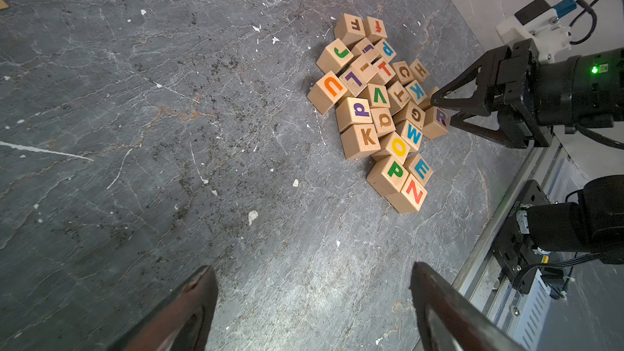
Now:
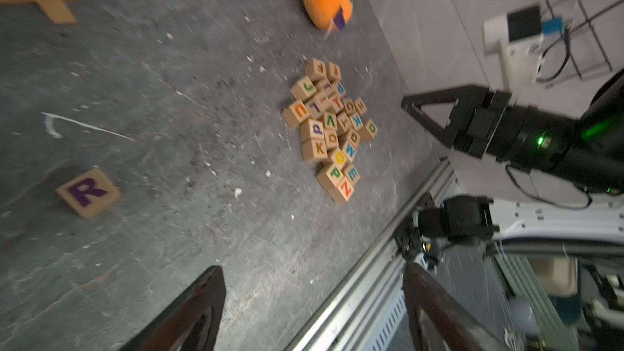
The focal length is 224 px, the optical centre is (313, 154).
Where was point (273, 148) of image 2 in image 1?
[301, 146]
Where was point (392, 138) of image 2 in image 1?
hidden
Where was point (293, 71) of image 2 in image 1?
[318, 37]
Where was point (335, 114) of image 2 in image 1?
[384, 85]
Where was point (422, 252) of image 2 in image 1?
[539, 270]
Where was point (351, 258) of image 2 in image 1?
hidden
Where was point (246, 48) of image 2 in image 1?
[252, 15]
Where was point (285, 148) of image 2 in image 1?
[318, 144]
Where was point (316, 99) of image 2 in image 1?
[354, 68]
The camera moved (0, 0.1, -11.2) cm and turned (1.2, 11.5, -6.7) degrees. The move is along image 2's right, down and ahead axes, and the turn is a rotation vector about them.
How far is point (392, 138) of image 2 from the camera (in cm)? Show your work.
Match in image 1: hidden, so can't triangulate
Depth ≈ 57.1 cm
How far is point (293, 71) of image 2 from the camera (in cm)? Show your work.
Match in image 1: (318, 37)
Lens distortion: small, but non-square pixels can throw off triangulation
Depth ≈ 42.1 cm
